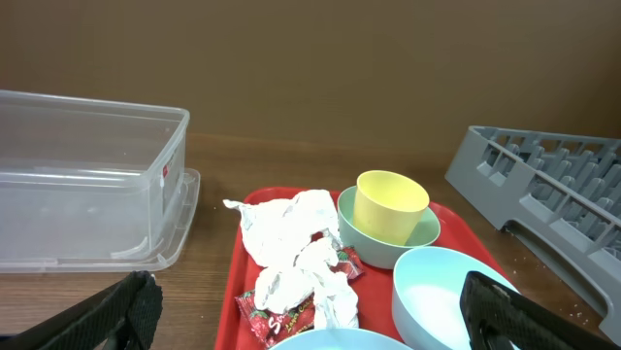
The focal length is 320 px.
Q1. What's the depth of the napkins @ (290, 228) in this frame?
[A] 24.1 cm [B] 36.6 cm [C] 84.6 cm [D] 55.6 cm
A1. [B] 36.6 cm

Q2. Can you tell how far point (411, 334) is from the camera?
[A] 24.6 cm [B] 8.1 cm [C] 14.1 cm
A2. [A] 24.6 cm

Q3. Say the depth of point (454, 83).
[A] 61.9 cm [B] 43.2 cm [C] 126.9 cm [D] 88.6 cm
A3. [A] 61.9 cm

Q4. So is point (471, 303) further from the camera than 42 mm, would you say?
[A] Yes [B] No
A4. [A] Yes

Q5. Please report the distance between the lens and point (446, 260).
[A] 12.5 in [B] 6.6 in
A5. [A] 12.5 in

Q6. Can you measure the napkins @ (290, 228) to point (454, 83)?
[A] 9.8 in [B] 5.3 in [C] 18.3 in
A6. [C] 18.3 in

